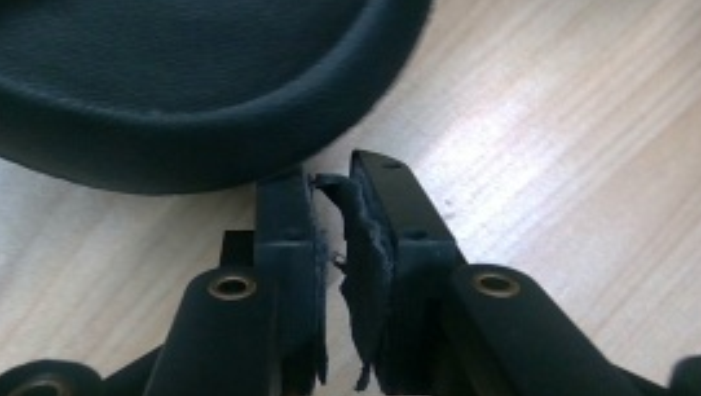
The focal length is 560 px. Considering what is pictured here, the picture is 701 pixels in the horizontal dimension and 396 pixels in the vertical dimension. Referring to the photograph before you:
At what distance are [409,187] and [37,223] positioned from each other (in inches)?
2.92

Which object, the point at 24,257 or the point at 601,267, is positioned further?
the point at 601,267

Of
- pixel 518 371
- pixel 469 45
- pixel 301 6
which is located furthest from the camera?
pixel 469 45

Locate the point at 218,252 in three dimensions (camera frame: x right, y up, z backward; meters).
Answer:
(-0.027, -0.011, -0.114)

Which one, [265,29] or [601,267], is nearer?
[265,29]

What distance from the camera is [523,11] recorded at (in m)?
0.129

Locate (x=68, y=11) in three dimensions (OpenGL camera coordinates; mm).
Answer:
(-45, 30, -86)

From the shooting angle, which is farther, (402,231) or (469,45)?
(469,45)

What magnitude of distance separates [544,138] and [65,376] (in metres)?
0.107

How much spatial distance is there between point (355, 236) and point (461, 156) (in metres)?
0.045

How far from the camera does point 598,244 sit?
5.14 inches

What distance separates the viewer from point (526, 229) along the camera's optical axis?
127 mm

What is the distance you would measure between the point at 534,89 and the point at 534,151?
14 millimetres

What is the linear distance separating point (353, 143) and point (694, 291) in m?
0.085

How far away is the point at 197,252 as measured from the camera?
113mm

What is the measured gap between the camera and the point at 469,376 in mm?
67

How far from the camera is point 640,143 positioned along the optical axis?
0.133 metres

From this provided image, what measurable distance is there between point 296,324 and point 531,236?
0.068 meters

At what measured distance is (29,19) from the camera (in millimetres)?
83

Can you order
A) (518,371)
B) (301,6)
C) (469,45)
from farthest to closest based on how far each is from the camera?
1. (469,45)
2. (301,6)
3. (518,371)

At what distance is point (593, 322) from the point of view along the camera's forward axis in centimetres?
13.0

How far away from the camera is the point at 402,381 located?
8.5cm

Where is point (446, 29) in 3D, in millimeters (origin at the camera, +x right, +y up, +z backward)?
(20, 36, -125)
